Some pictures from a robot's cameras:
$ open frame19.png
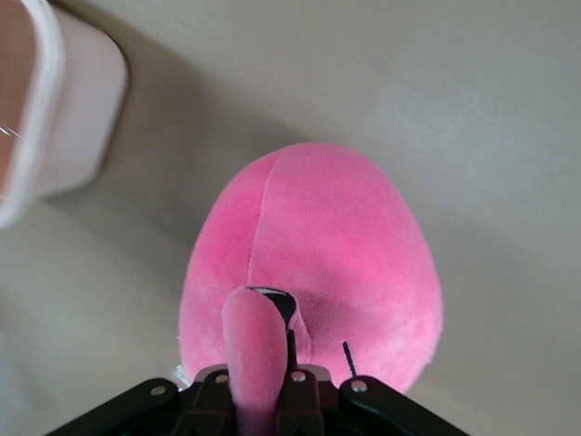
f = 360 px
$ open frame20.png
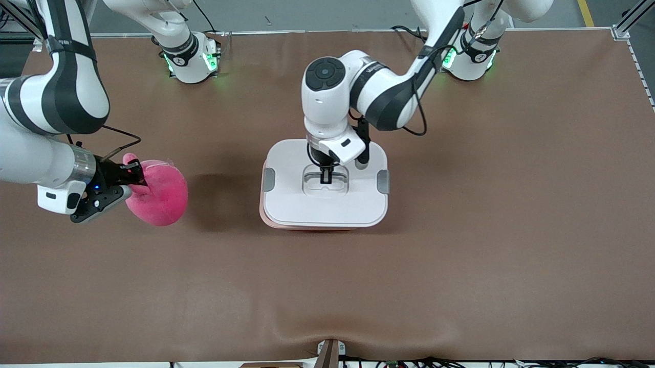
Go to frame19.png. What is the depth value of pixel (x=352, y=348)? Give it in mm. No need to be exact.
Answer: About 167 mm
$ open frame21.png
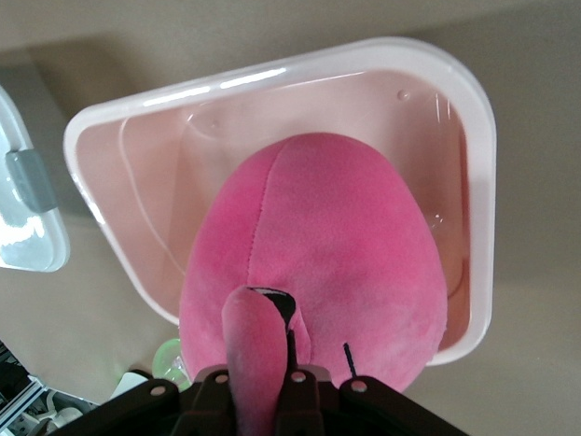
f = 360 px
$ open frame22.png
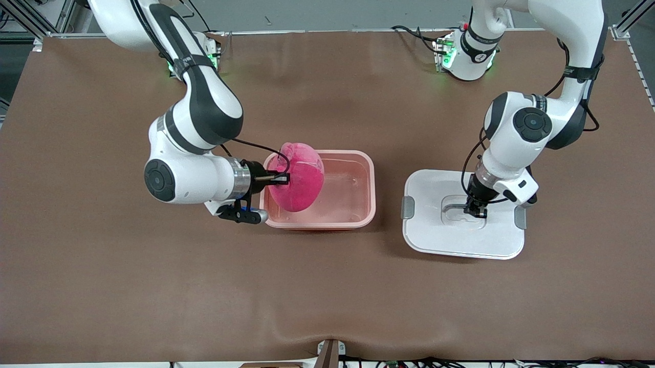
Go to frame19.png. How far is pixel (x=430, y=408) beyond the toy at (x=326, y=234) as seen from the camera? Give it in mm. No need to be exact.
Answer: About 276 mm
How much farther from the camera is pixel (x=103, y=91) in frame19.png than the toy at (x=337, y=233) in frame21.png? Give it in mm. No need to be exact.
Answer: 198 mm
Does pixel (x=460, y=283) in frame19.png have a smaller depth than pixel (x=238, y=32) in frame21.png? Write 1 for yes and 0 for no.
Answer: 0
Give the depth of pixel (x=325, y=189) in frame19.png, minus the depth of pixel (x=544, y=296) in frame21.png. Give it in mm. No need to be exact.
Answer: -175 mm
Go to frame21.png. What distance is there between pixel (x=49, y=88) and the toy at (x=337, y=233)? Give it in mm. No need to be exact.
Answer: About 487 mm
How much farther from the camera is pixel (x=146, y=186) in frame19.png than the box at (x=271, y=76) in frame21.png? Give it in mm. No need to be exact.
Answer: 269 mm
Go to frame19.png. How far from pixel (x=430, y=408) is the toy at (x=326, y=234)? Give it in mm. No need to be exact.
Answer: About 394 mm
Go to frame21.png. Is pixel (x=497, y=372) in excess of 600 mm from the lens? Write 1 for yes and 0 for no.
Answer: 0
